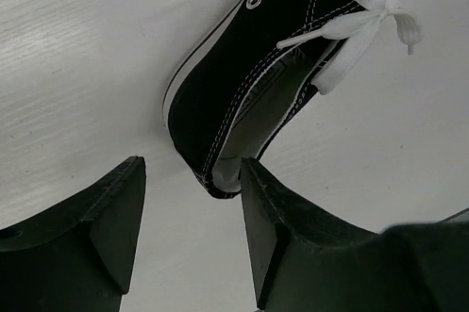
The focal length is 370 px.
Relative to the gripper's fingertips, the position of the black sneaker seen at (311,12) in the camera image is higher.
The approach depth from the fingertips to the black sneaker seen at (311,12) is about 53mm.
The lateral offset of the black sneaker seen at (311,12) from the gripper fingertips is 51mm right.
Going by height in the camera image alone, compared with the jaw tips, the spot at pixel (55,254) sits lower.
